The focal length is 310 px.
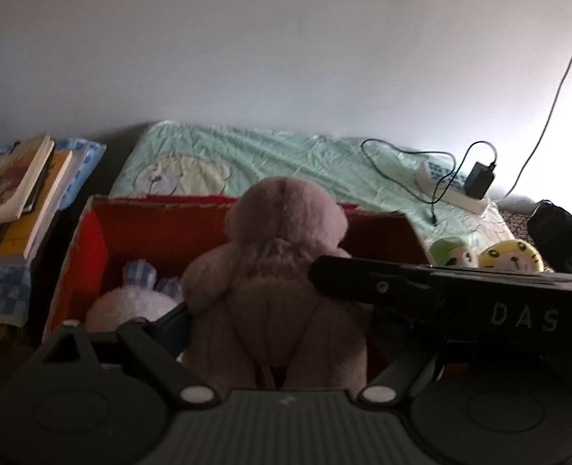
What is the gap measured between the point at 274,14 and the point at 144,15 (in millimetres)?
238

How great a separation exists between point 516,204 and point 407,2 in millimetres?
791

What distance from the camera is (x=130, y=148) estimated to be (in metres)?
0.600

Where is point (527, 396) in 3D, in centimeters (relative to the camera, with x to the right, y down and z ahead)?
(5.5, 3.8, 4.8)

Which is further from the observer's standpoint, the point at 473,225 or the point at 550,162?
the point at 550,162

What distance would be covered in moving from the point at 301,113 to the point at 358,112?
122mm

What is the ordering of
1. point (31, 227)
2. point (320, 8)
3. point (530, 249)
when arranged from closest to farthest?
point (31, 227), point (530, 249), point (320, 8)

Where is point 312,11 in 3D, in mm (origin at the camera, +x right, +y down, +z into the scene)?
(46, -397, 454)

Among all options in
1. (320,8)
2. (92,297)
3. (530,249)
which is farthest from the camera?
(320,8)

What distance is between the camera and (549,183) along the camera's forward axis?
0.821 metres

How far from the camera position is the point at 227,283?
0.128 metres

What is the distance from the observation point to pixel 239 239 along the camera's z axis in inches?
5.81

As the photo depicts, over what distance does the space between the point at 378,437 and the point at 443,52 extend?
0.705m

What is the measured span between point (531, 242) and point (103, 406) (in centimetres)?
108.5

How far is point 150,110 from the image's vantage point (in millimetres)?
552

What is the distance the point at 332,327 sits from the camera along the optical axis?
0.115 metres

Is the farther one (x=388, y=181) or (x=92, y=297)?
(x=388, y=181)

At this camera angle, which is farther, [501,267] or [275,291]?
[501,267]

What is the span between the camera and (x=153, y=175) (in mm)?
448

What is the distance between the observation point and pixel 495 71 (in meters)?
0.539

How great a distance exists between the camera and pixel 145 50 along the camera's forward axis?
46.3 cm

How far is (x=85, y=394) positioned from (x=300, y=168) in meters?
0.510

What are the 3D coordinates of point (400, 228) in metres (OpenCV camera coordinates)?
(0.111, -0.003, 0.287)
